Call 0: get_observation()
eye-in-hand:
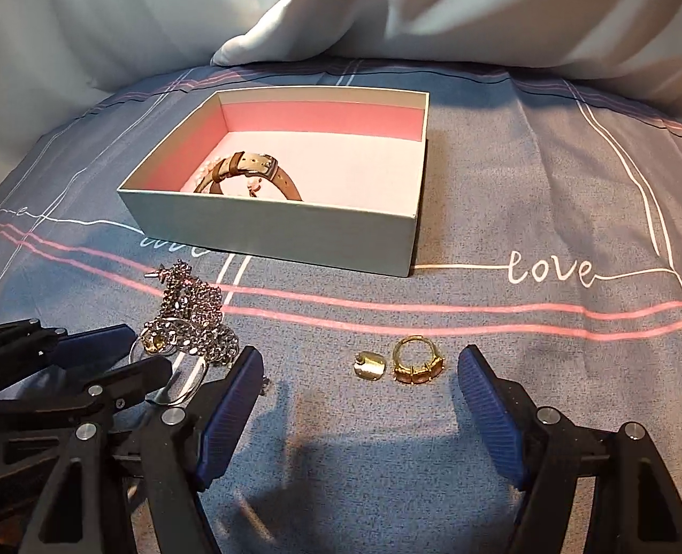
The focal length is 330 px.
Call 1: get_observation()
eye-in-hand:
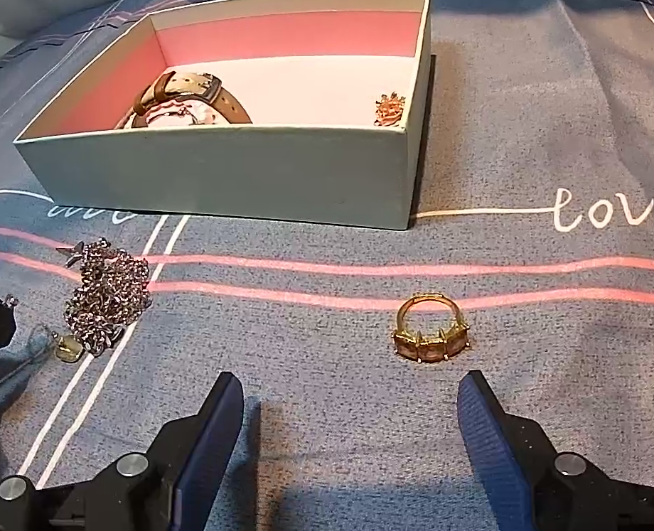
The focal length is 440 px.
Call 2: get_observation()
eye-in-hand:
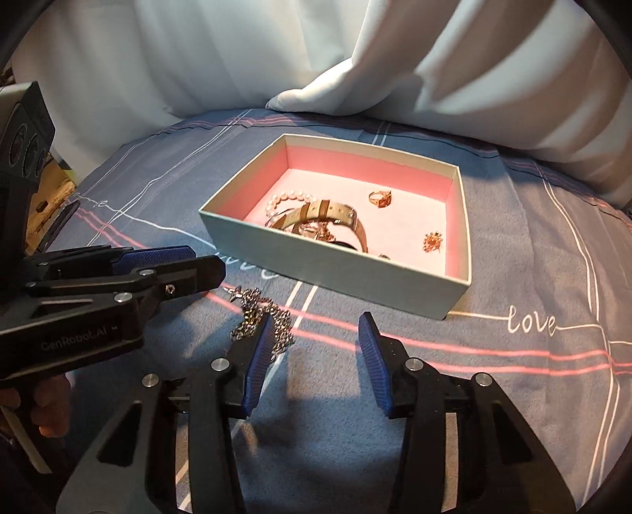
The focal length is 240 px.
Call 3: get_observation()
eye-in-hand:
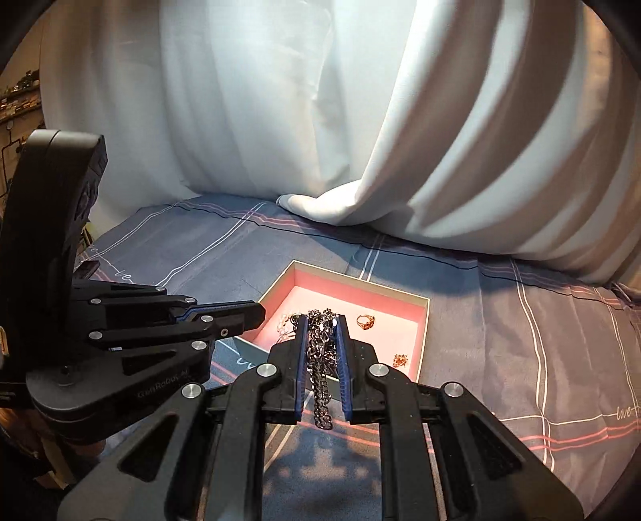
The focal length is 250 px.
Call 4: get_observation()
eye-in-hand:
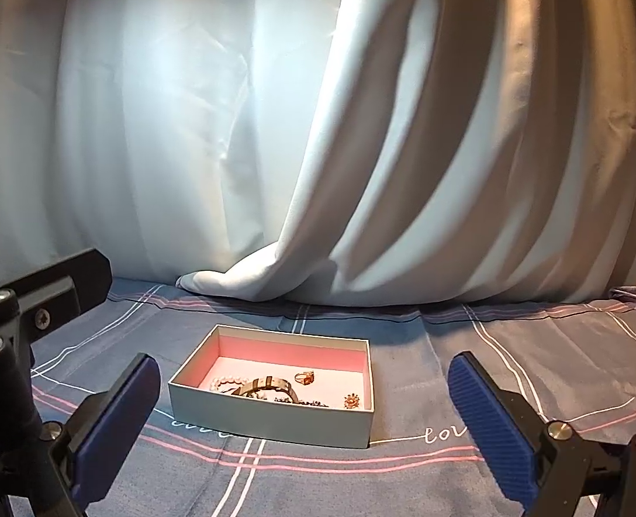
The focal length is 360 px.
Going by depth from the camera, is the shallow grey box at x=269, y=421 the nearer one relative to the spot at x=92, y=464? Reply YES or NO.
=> NO.
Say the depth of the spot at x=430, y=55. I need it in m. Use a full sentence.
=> From where the picture was taken, the spot at x=430, y=55 is about 0.393 m away.
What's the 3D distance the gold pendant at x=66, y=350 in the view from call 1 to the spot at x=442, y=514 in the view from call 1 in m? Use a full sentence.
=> In the real scene, the gold pendant at x=66, y=350 in the view from call 1 and the spot at x=442, y=514 in the view from call 1 are separated by 0.154 m, point to point.
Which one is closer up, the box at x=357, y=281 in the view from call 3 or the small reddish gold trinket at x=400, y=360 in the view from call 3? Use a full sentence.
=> Between the box at x=357, y=281 in the view from call 3 and the small reddish gold trinket at x=400, y=360 in the view from call 3, the one closer to the camera is the small reddish gold trinket.
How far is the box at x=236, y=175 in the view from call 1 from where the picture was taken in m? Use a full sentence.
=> The distance between the lens and the box at x=236, y=175 in the view from call 1 is 0.165 m.
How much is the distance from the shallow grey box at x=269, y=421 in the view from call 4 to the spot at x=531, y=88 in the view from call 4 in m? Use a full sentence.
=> The vector from the shallow grey box at x=269, y=421 in the view from call 4 to the spot at x=531, y=88 in the view from call 4 has a length of 0.561 m.
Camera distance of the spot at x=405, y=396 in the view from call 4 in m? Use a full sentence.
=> In camera coordinates, the spot at x=405, y=396 in the view from call 4 has a depth of 0.387 m.
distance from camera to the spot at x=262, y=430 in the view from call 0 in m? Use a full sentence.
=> The camera sees the spot at x=262, y=430 in the view from call 0 at a depth of 0.137 m.
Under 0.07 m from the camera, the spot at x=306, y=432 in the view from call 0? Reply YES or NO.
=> NO.
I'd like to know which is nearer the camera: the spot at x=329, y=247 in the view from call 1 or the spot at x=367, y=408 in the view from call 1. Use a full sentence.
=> Of the two, the spot at x=329, y=247 in the view from call 1 and the spot at x=367, y=408 in the view from call 1, the one nearest the camera is the spot at x=367, y=408 in the view from call 1.
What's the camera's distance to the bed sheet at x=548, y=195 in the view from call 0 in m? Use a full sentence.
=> Along the camera's viewing axis, the bed sheet at x=548, y=195 in the view from call 0 is 0.199 m out.
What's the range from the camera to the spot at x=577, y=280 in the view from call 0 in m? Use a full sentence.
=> The spot at x=577, y=280 in the view from call 0 appears at a camera distance of 0.158 m.
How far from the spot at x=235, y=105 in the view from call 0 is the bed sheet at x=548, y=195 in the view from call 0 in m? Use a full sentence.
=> The bed sheet at x=548, y=195 in the view from call 0 and the spot at x=235, y=105 in the view from call 0 are 0.281 m apart.
